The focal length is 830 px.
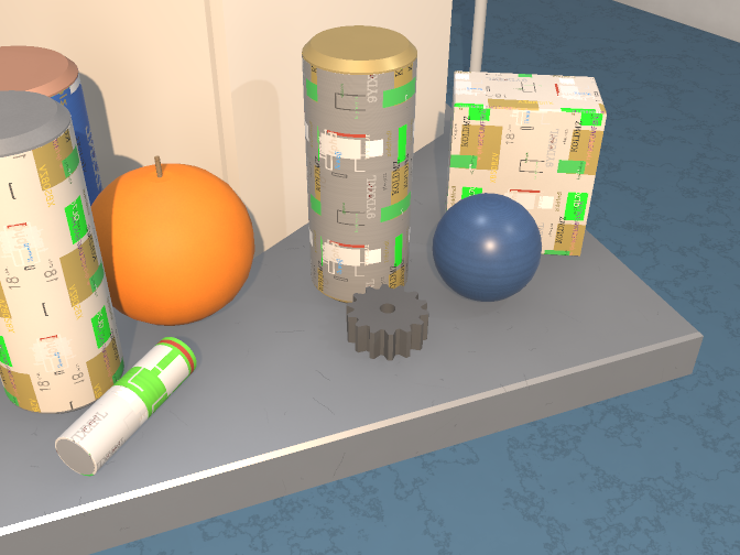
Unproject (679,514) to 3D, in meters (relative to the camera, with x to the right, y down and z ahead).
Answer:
(0.449, 0.344, 1.199)

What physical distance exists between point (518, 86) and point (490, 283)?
11.6cm

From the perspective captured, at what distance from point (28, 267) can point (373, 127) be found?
0.517ft

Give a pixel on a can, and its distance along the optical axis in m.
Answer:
(359, 156), 0.385 m

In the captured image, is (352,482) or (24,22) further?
(352,482)

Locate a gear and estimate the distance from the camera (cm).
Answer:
(387, 322), 40.3 cm

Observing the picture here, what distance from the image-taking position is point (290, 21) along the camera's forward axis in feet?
1.404

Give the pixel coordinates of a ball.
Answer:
(487, 247)

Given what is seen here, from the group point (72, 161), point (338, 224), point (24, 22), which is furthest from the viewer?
point (24, 22)

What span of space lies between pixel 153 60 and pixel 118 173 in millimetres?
95

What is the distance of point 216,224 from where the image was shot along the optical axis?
0.388 m

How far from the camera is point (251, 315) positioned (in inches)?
17.02

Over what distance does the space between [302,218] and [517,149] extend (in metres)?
0.136

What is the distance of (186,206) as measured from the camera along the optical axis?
0.383 metres

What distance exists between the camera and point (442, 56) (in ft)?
1.856

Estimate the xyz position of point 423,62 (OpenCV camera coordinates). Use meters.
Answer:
(0.035, -0.142, 0.549)

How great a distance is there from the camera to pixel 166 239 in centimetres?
37.6

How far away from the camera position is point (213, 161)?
0.440 meters

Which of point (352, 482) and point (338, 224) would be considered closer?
point (338, 224)

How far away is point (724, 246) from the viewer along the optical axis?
1.774 m
